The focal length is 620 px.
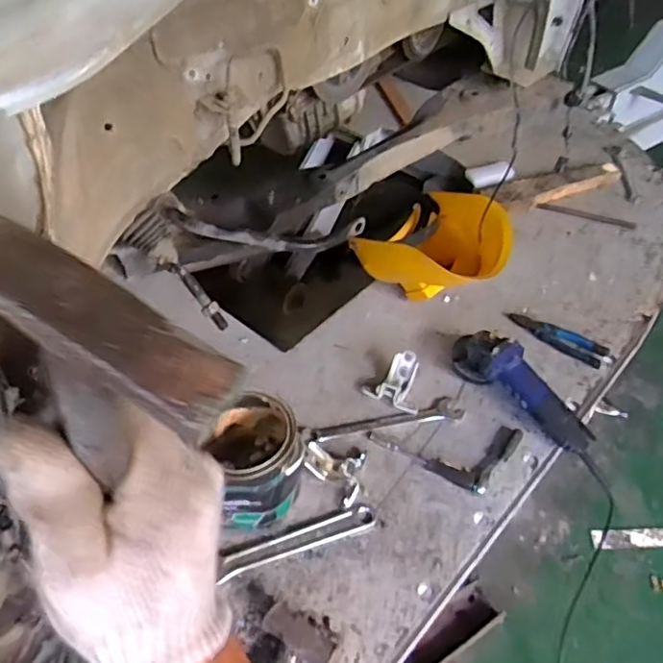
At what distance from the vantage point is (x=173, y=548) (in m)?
0.240

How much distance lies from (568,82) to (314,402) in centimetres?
74.4

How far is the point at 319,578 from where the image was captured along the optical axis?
92.3 cm

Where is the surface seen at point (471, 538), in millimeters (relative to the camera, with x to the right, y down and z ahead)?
(218, 323, 966)

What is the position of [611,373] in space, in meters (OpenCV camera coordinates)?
(0.578, 0.086, 1.277)

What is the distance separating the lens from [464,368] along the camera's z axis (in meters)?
1.183

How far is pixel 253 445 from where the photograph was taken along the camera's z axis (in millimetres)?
1048

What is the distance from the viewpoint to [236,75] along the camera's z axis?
0.705 m

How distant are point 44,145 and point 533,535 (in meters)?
1.485

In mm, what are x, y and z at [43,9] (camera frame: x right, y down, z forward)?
(-107, -120, 231)

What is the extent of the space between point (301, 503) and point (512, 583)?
2.332 ft

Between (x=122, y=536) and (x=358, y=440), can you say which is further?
(x=358, y=440)

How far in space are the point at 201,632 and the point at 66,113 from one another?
0.512 metres

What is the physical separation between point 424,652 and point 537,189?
45.05 inches

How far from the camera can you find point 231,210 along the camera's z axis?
40.58 inches

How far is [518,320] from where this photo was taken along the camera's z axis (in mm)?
1302

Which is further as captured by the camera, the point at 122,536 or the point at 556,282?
the point at 556,282

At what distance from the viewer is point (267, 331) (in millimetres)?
1908

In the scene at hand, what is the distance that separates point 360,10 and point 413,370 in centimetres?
62.3

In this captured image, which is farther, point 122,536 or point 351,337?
point 351,337

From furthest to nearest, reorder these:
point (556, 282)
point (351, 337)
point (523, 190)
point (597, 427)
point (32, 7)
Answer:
point (597, 427) → point (523, 190) → point (556, 282) → point (351, 337) → point (32, 7)

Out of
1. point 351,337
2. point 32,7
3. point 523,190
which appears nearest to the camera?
point 32,7

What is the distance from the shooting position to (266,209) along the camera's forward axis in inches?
40.41
